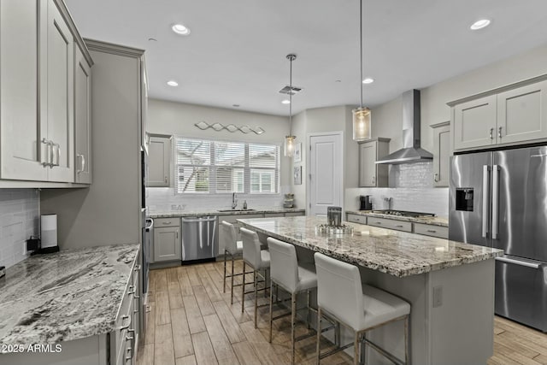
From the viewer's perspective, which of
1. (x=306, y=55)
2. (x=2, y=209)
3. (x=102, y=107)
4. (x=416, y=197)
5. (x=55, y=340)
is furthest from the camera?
(x=416, y=197)

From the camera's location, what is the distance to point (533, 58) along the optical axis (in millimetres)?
3080

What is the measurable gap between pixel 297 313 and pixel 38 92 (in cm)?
265

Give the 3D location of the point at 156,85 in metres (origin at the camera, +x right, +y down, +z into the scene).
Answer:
(-1.86, -1.54, 4.30)

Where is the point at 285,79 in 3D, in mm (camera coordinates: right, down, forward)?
(187, -1547, 4074)

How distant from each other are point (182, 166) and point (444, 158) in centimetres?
444

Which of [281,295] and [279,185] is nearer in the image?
[281,295]

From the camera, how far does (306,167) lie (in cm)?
562

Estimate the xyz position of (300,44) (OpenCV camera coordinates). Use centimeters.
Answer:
(31, -156, 307)

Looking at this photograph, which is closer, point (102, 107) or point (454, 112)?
point (102, 107)

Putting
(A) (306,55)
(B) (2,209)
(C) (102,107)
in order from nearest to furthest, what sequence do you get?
(B) (2,209), (C) (102,107), (A) (306,55)

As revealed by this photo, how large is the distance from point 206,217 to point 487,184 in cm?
399

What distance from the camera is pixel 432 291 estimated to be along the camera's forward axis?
1.59 meters

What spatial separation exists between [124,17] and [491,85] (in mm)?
4338

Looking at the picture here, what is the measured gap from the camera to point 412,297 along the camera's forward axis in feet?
5.56

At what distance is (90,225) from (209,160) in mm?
3492

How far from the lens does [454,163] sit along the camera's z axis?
320cm

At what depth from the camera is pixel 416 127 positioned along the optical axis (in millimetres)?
4445

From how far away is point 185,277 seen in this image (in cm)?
408

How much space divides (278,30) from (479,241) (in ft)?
10.2

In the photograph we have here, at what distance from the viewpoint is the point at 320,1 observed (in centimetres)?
234

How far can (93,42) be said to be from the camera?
2.06m

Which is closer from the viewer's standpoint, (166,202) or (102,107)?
(102,107)
